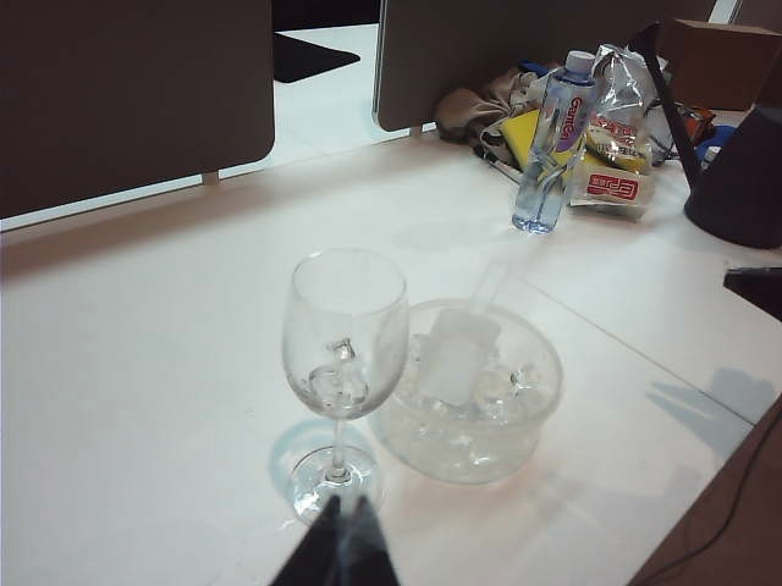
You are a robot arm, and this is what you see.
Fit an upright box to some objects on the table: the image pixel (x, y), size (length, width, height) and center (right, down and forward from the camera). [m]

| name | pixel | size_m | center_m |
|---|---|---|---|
| clear wine glass | [346, 326] | [0.070, 0.067, 0.197] | [-0.034, 0.074, 0.369] |

